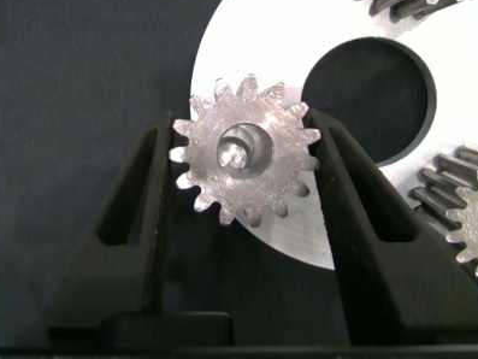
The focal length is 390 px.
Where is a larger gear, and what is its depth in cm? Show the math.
Location: (247, 156)
Edges: (239, 214), (250, 75)
Size in pixels = √((250 - 239)² + (214 - 75)²) = 139 px
True size ≈ 3.7 cm
Depth = focal length × true size / size in pixels = 390 × 3.7 / 139 = 10.4 cm
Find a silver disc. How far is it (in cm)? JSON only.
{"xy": [289, 15], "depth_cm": 14.6}
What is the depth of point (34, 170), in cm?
18.0
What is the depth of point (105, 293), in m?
0.068
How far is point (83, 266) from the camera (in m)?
0.072
